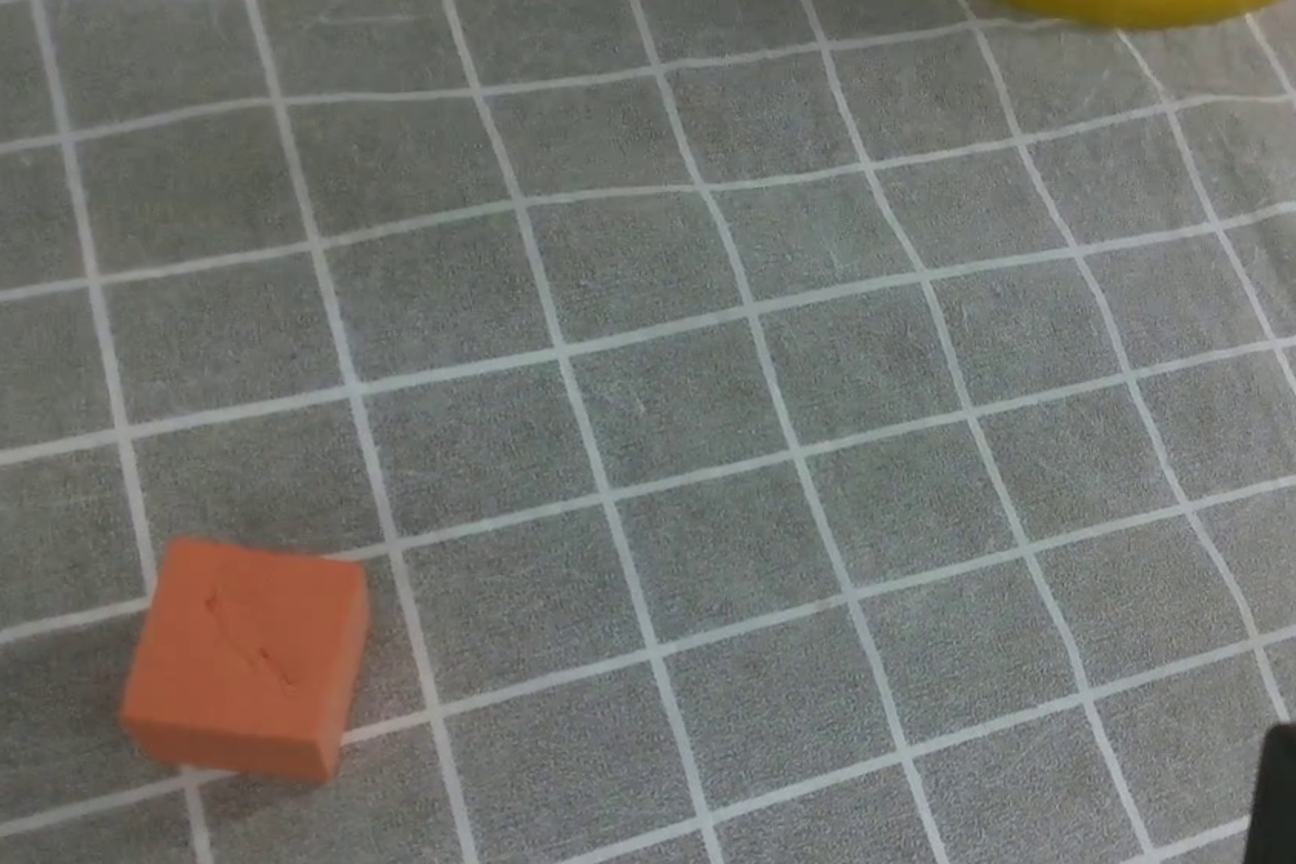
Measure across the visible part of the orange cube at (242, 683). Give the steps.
True size ≈ 4.4 cm
Endpoints: (229, 770), (262, 550)
Apparent size = √((262 − 229)² + (770 − 550)²) = 222 px
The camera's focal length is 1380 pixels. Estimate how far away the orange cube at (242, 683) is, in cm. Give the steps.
Distance = focal length × true size ÷ apparent size = 1380 × 4.4 ÷ 222 = 27.4 cm
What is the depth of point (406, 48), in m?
0.366
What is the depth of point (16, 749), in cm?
27.3
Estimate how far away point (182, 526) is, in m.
0.299
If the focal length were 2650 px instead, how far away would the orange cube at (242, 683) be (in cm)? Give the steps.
Distance = focal length × true size ÷ apparent size = 2650 × 4.4 ÷ 222 = 52.5 cm
